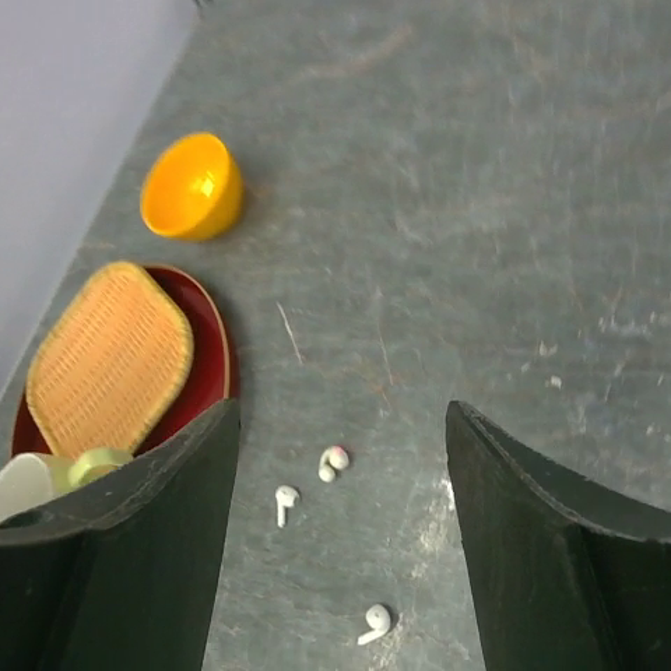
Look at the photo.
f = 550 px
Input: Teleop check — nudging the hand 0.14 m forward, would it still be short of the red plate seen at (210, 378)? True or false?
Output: true
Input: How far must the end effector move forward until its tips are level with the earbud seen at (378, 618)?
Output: around 0.013 m
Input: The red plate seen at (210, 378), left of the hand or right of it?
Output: left
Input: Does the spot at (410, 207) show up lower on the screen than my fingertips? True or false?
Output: false
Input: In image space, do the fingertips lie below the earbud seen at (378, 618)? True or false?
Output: false
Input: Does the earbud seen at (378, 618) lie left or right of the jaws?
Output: right
